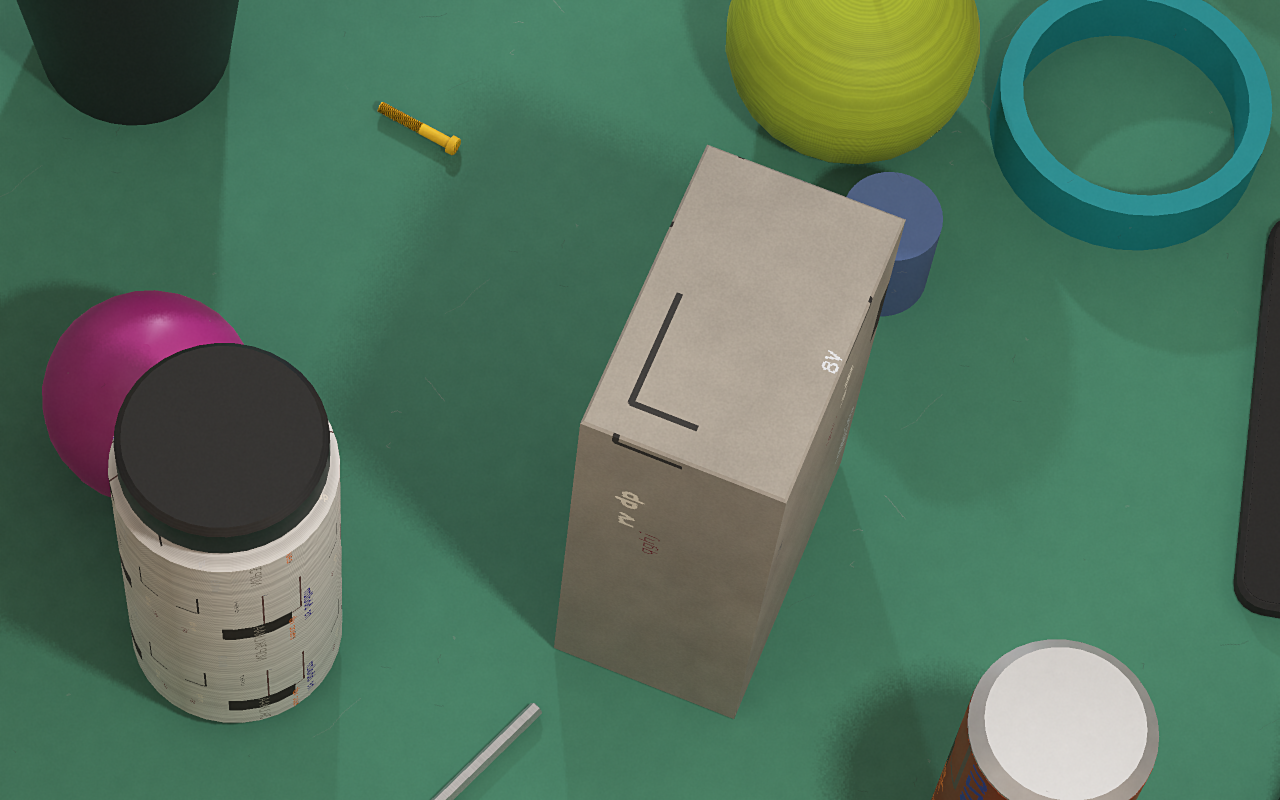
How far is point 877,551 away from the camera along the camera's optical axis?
3.913 feet

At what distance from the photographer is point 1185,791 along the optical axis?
3.817ft

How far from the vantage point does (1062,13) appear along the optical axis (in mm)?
1258

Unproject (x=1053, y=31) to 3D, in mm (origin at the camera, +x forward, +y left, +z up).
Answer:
(1263, -139, 124)

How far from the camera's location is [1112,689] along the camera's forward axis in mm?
1032

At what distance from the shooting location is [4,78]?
1248 millimetres

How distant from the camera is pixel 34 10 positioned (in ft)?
3.88

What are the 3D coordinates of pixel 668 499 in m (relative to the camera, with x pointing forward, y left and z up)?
(1.045, -0.008, -0.028)

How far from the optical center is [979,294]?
1.24m

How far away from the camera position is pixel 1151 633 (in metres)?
1.19

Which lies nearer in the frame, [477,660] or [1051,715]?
[1051,715]

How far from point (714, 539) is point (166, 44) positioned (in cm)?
26.5

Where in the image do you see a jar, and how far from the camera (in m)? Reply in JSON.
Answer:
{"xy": [229, 531], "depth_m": 1.028}

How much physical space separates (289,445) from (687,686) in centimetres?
17.8

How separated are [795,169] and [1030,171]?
0.258 feet

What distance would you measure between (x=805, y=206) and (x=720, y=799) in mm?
202

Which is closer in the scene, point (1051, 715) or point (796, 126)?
point (1051, 715)

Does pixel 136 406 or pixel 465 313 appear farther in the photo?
pixel 465 313
